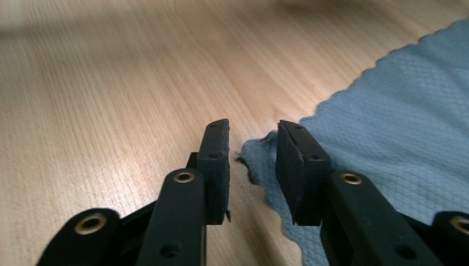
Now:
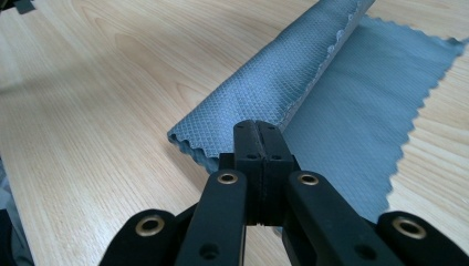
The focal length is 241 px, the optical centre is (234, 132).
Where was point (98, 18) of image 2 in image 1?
out of view
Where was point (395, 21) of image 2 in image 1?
out of view
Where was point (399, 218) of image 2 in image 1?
on the gripper
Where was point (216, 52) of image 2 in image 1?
[336, 60]
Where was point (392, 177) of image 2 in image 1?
out of view
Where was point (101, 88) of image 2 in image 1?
[146, 86]
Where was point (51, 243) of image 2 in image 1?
out of view
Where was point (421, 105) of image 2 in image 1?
out of view
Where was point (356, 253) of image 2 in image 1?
on the gripper
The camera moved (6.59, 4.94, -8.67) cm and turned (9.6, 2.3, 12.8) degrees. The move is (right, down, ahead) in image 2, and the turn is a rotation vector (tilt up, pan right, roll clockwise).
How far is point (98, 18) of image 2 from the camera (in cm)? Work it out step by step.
In image 1: out of view, so can't triangulate
Depth ≈ 30.6 cm
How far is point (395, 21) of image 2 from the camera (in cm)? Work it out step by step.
In image 1: out of view, so can't triangulate
Depth ≈ 25.4 cm
